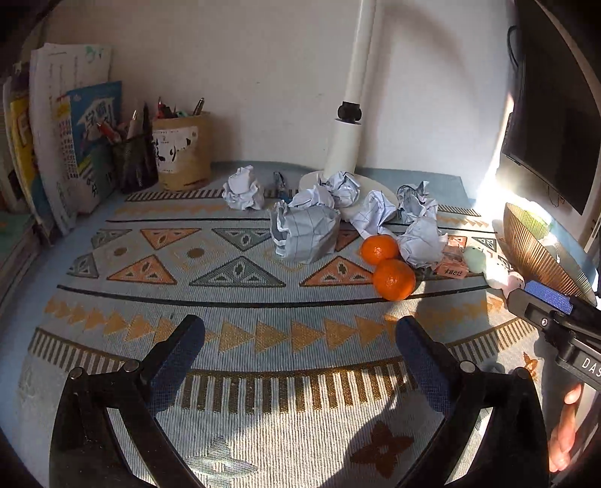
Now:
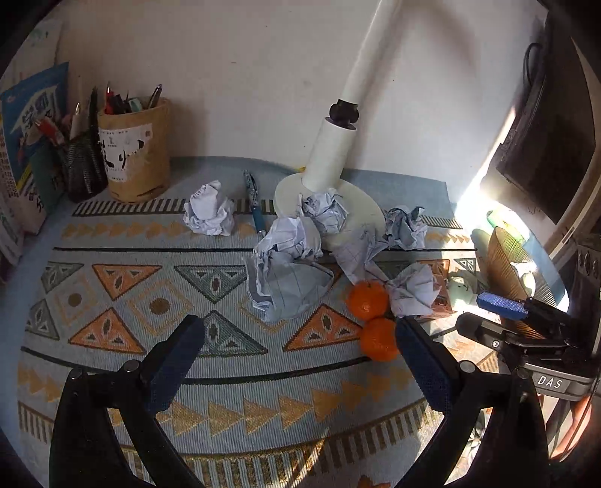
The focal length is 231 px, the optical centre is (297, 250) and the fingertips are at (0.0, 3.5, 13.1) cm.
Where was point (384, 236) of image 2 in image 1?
[395, 207]
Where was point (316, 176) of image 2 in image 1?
[333, 168]
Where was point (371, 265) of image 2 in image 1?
[384, 230]
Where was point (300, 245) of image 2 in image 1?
[316, 204]
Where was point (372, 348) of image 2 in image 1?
[385, 286]
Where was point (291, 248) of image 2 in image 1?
[309, 206]
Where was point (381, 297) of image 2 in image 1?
[391, 244]
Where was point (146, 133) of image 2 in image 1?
[193, 134]
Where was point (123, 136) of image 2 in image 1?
[174, 134]
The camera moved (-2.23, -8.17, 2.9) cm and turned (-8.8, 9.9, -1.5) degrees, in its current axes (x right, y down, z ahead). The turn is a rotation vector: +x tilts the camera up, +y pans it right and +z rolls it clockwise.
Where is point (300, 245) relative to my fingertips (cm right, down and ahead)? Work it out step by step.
In image 1: (316, 204)
Lens distortion: small
Without the rotation = (316, 204) rotated by (8.8, -9.9, 1.5) degrees = (278, 166)
Disparity in y = 166 - 245 = -79 px
Pixels from centre = 166 - 250 = -84 px
Depth = (focal length × move down - pixels from centre × move ahead) / disparity = (231 × (-8.17) - (-84) × 2.9) / (-79) = (-1887.27 - (-243.6)) / (-79) = -1643.67 / (-79) = 20.8 cm
Right of the camera = (x - centre x) × depth / focal length = (300 - 297) × 20.8 / 231 = 0.3 cm
Down from the camera = (y - centre y) × depth / focal length = (245 - 250) × 20.8 / 231 = -0.5 cm
From the fingertips = (right, down, depth) - fingertips = (0.3, -0.5, 20.8) - (0.0, 3.5, 13.1) = (0.3, -4.0, 7.7) cm
Is that point where the fingertips would close? no
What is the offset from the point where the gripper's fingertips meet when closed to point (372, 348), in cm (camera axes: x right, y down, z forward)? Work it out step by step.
In image 1: (385, 286)
Lens distortion: too large to triangulate
Estimated depth ≈ 17.1 cm
Right of the camera ≈ 6.2 cm
Down from the camera ≈ 8.0 cm
From the fingertips = (right, down, depth) - fingertips = (6.2, 8.0, 17.1) - (0.0, 3.5, 13.1) = (6.2, 4.5, 4.0) cm
Is that point where the fingertips would close? no
